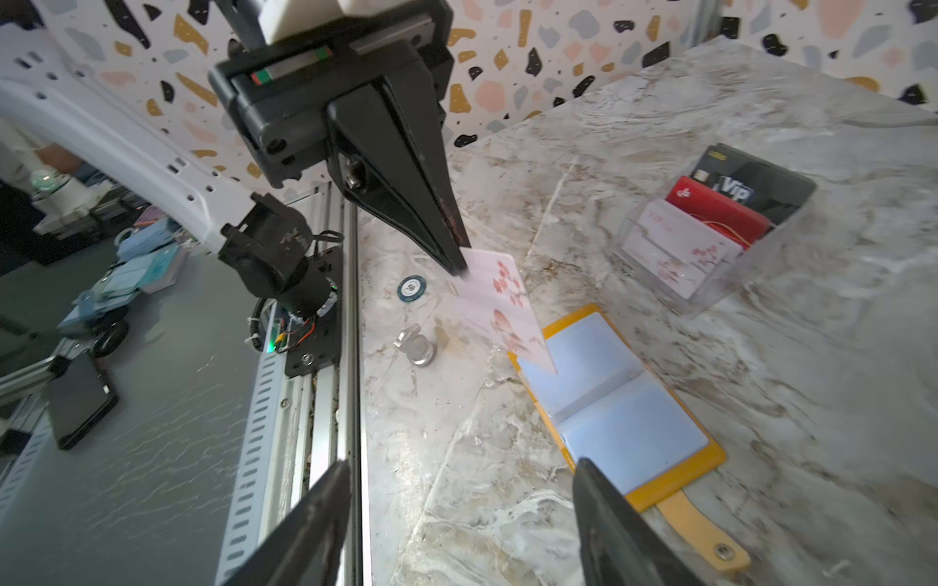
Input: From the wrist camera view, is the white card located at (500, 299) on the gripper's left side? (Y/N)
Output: N
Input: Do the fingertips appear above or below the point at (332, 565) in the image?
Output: above
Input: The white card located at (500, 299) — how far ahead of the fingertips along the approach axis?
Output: approximately 65 millimeters
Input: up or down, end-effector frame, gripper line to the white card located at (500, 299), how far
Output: up by 19 millimeters
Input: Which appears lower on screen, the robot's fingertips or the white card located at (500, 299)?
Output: the robot's fingertips
